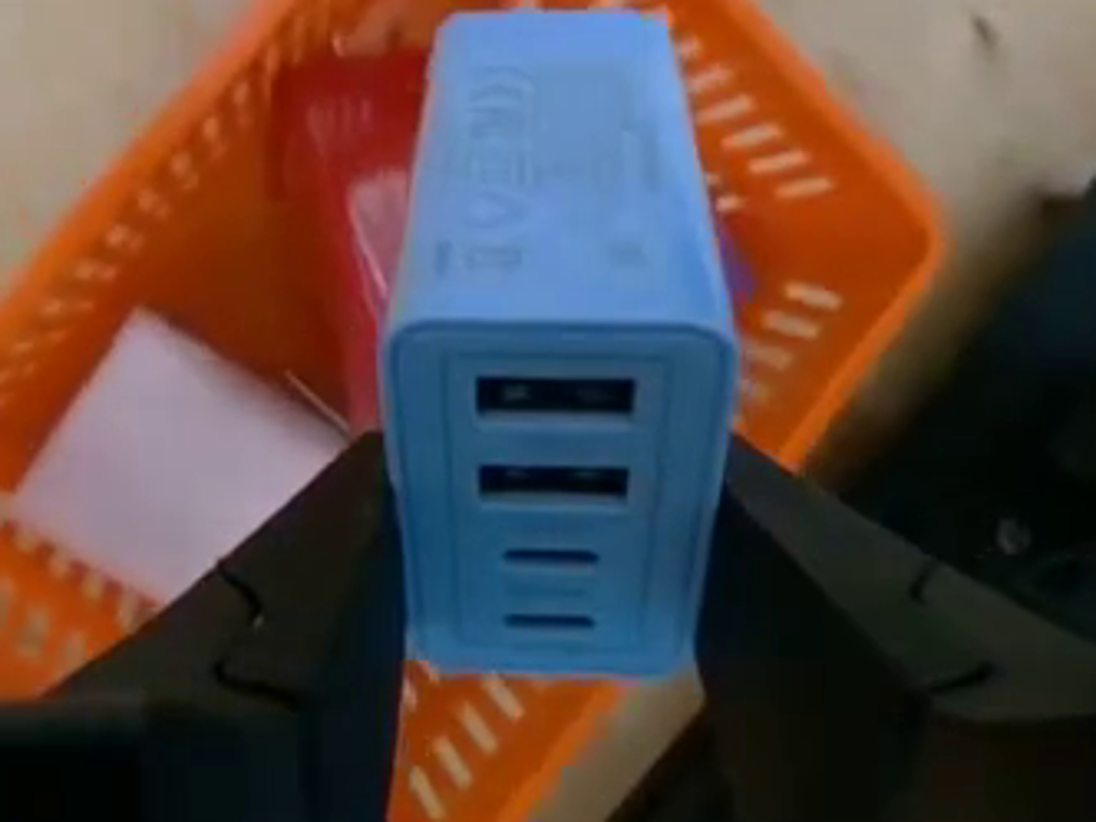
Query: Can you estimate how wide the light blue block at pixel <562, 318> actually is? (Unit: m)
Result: Approximately 0.026 m
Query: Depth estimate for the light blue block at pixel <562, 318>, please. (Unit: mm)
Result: Approximately 78 mm
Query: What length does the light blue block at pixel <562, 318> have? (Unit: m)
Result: Approximately 0.067 m
